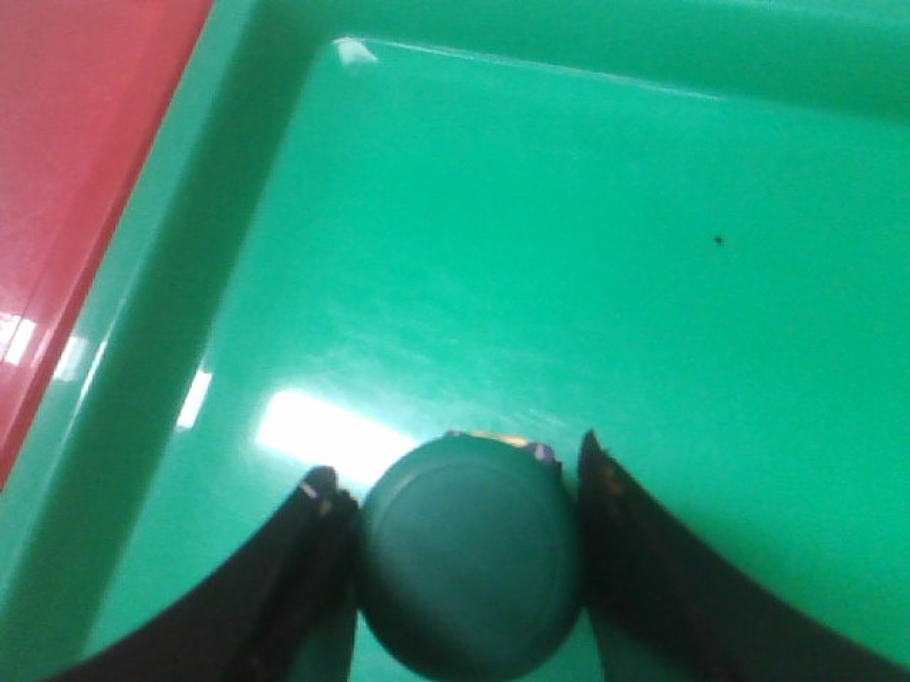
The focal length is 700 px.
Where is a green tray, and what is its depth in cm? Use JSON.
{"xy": [545, 220], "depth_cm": 21.8}
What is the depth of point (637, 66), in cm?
21.6
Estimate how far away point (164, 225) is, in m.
0.21
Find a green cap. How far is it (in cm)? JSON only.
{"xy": [469, 574], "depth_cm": 9.8}
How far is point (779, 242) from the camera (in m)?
0.20
